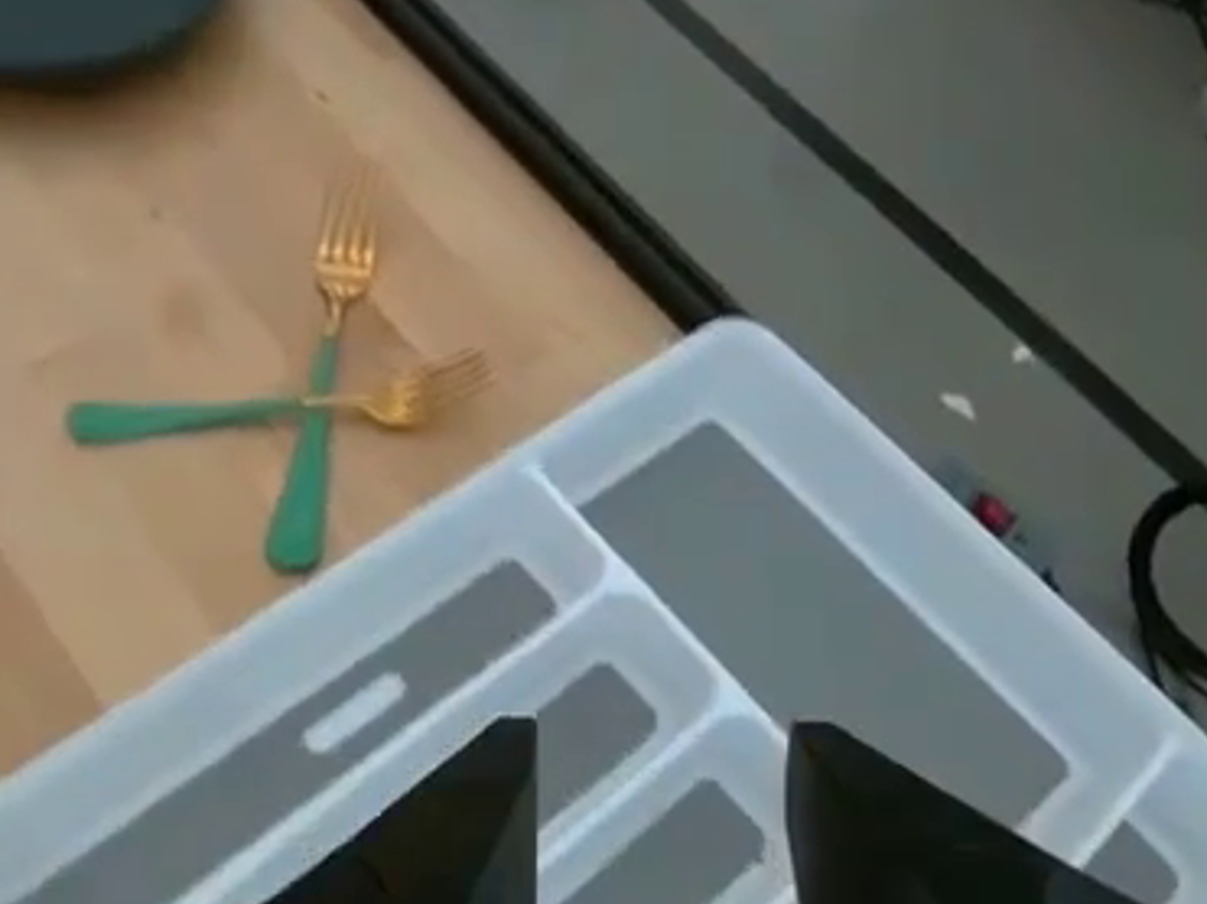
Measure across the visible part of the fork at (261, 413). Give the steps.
Real span ≈ 17.3 cm
Opposite edges: (71, 438), (487, 384)
Span in pixels = √((487 − 71)² + (438 − 384)²) = 419 px
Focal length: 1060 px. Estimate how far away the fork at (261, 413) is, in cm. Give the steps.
Distance = focal length × real span / span in pixels = 1060 × 17.3 / 419 = 43.8 cm
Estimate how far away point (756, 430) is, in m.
0.46
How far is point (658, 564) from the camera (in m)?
0.43
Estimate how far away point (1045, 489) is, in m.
1.58
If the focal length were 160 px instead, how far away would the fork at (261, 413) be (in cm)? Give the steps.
Distance = focal length × real span / span in pixels = 160 × 17.3 / 419 = 6.6 cm
